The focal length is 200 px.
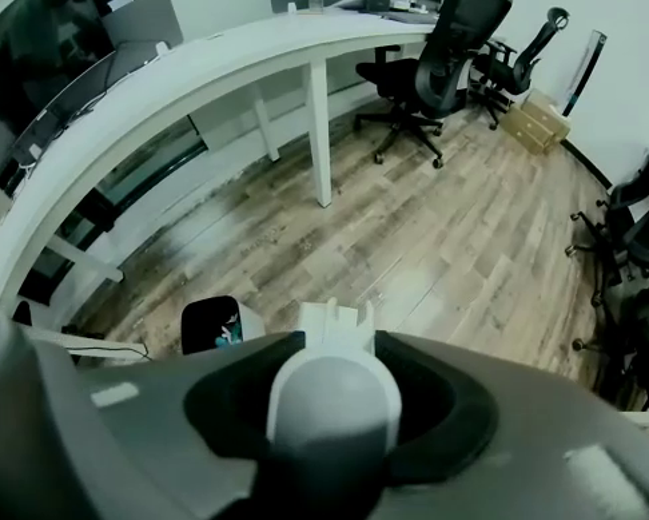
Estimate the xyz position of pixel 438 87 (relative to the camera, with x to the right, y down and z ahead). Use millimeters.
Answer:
(523, -786, 641)

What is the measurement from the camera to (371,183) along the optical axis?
1.04m

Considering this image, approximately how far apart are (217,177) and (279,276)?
0.73 meters

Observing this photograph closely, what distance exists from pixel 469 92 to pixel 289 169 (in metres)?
2.07

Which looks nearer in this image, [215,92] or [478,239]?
[215,92]

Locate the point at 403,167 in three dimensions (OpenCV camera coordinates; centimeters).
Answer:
(47.7, -54.8, 107.0)

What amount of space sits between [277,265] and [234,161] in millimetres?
728

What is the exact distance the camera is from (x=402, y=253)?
0.89 meters

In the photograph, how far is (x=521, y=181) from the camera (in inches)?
38.74

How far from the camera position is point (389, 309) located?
0.81m

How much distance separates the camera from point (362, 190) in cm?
102.8

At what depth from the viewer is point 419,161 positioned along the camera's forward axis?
3.554 ft

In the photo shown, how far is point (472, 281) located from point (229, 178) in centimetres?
145.4

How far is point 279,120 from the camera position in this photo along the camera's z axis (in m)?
1.17

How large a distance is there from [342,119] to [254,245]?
1121 millimetres

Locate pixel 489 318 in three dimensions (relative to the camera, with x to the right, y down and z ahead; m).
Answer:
(0.740, 0.291, 0.747)

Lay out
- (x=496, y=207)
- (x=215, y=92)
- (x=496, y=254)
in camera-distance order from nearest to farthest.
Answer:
(x=215, y=92), (x=496, y=254), (x=496, y=207)

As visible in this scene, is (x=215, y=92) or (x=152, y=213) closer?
(x=215, y=92)

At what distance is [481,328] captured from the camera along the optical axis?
2.424 feet

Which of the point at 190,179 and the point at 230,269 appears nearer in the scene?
the point at 230,269

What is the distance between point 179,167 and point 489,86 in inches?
114.29

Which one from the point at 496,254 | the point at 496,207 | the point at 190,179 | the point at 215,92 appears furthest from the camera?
the point at 190,179

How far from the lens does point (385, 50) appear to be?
1.943ft
